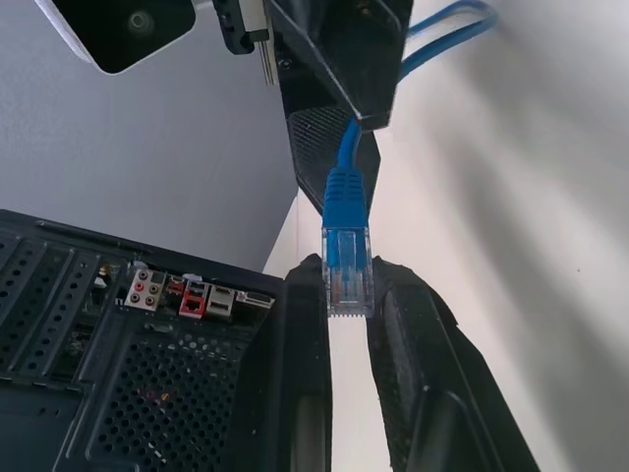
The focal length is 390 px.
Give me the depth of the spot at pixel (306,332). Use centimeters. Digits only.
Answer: 6.7
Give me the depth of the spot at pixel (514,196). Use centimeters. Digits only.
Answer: 16.7
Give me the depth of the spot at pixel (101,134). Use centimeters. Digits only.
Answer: 63.2
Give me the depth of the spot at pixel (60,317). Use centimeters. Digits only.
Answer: 27.9
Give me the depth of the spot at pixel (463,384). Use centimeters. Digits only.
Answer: 6.0
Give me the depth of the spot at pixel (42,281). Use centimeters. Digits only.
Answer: 28.7
